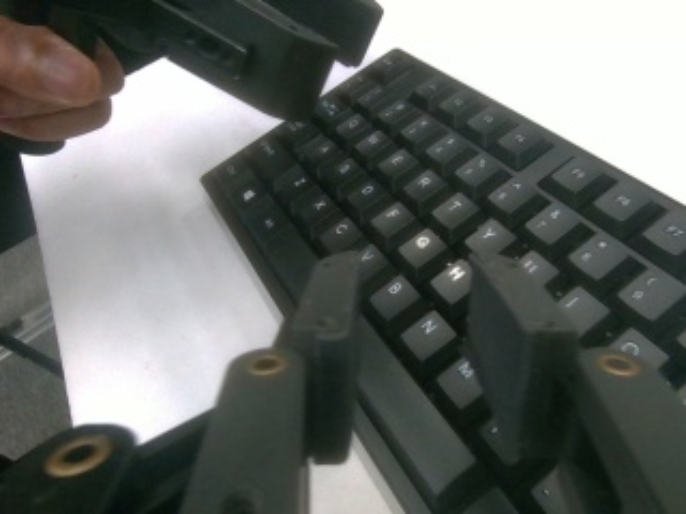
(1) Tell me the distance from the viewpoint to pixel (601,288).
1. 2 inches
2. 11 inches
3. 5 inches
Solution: 3. 5 inches
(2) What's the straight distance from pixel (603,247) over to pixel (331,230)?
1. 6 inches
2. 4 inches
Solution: 2. 4 inches
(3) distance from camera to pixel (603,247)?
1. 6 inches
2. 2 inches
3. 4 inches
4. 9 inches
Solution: 1. 6 inches
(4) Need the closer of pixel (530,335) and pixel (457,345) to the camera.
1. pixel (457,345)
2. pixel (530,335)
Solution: 2. pixel (530,335)
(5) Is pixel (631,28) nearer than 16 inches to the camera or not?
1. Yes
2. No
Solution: 1. Yes
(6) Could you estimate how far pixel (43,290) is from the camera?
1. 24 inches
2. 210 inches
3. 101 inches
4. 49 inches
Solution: 4. 49 inches
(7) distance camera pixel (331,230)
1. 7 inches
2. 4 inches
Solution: 1. 7 inches
